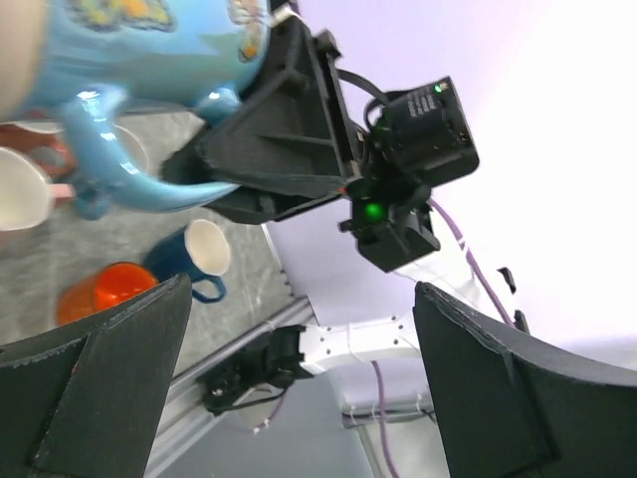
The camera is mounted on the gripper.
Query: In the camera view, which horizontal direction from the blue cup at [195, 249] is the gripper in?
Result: Right
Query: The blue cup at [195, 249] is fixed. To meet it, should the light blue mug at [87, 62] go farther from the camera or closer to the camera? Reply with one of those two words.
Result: Farther
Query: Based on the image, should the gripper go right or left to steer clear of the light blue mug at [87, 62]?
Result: Right
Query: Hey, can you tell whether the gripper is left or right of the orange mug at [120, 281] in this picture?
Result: Right
